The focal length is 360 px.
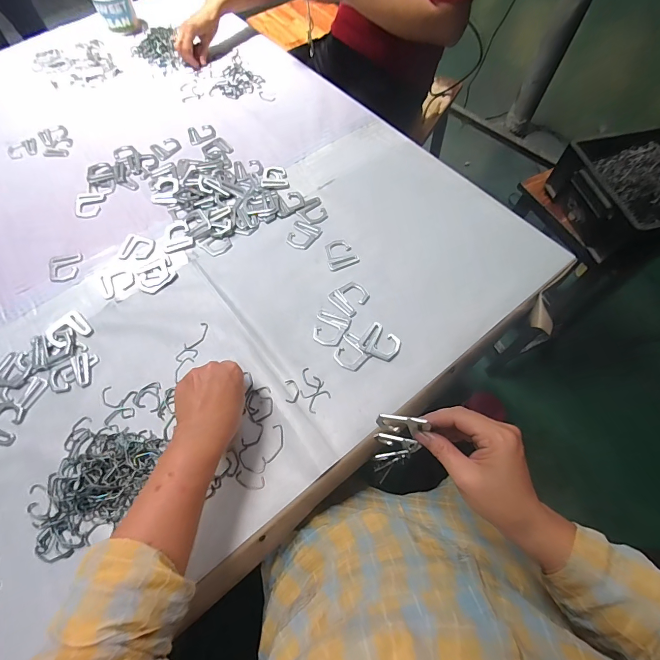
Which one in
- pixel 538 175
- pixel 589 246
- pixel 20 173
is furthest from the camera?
pixel 538 175

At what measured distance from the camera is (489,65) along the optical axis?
1.726m

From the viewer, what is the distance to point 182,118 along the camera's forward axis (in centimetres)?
71.4

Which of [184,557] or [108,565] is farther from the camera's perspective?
[184,557]

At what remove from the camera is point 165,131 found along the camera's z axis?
27.46 inches

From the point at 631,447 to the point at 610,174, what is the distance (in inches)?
47.76

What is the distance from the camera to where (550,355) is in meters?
1.467

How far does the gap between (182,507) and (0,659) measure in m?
0.263

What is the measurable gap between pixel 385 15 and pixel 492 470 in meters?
0.797

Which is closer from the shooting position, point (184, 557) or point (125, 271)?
point (184, 557)

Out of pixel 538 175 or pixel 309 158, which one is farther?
pixel 538 175

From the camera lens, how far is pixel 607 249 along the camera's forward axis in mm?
703

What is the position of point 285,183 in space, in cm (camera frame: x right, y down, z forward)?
(-7.9, -25.8, 63.2)

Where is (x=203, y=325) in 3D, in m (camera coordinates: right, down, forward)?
(-0.179, -0.007, 0.510)

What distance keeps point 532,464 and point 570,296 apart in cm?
58.5

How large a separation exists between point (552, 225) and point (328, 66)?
668 mm

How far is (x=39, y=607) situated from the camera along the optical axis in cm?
37.4

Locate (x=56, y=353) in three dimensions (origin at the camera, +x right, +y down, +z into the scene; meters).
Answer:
(-0.378, 0.032, 0.497)

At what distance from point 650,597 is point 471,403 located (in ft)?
2.416

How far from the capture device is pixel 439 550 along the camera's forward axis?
361 millimetres

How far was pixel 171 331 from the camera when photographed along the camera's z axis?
0.512m

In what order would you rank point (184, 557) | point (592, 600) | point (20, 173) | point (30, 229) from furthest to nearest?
point (20, 173) > point (30, 229) > point (184, 557) > point (592, 600)

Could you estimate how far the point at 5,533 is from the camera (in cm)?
40.3
